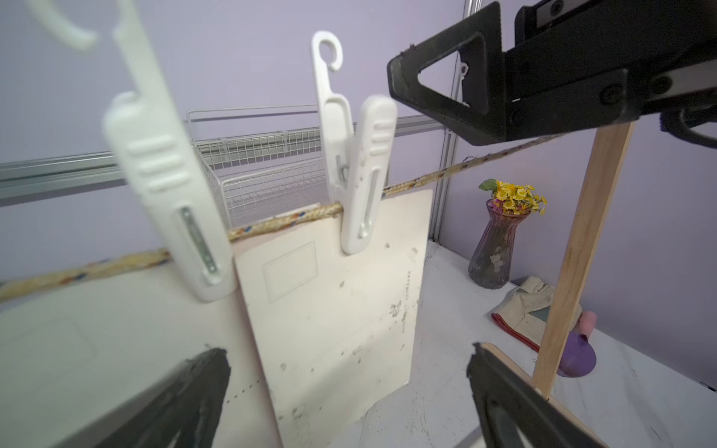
<question>Please say if the light wooden post at column 611, row 142 is on the left or right of the tool.</question>
<answer>right</answer>
<question>How far away does the light wooden post at column 611, row 142 sit from the point where this was shot? Roughly is fine.</question>
<answer>11 inches</answer>
<question>What three-part shift, in the hand's frame, reaches the white clothespin at column 357, row 156? Roughly is fine.</question>
<answer>right by 0 inches, up by 3 inches, forward by 1 inch</answer>
<question>Should the gripper go up or down in the onboard camera view so it's aimed squarely at the light wooden post at column 611, row 142?</question>
<answer>up</answer>
